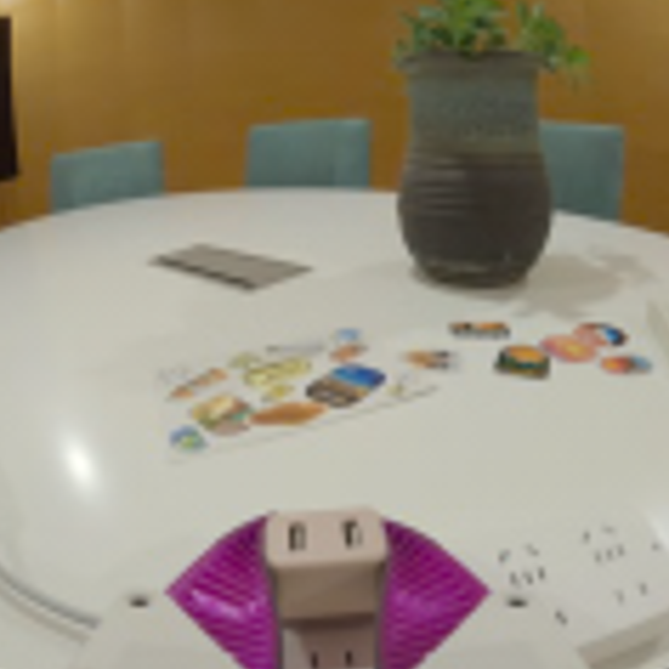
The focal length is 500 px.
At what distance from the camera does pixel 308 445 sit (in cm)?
32.6

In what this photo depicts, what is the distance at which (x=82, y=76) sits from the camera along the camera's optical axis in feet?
8.691

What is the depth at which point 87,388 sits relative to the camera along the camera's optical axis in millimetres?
407

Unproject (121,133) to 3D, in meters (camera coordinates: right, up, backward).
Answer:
(-1.421, 1.338, -2.908)

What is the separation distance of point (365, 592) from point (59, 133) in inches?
135.39

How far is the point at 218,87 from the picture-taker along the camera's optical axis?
9.456 feet

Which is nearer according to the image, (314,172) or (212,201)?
(212,201)

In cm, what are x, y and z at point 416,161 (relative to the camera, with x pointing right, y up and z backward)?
(9.7, 20.2, -55.2)

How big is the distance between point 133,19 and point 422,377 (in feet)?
11.150

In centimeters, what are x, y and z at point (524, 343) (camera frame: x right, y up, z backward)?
(17.9, -0.9, -44.5)

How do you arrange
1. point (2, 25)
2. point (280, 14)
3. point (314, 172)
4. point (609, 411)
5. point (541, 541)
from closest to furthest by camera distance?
point (541, 541) → point (609, 411) → point (314, 172) → point (2, 25) → point (280, 14)

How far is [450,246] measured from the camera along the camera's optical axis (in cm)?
54.6

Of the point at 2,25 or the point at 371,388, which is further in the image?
the point at 2,25

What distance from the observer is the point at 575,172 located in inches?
50.08

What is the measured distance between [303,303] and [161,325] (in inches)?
6.48

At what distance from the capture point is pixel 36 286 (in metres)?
0.723

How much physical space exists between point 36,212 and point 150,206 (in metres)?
2.001

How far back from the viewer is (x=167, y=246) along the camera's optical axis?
89.3 centimetres

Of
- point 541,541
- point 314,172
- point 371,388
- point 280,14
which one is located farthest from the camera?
point 280,14

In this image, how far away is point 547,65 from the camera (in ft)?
1.659

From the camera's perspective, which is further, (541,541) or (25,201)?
(25,201)

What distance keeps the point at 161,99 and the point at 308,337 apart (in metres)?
3.079

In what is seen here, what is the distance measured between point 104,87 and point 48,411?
3190 millimetres
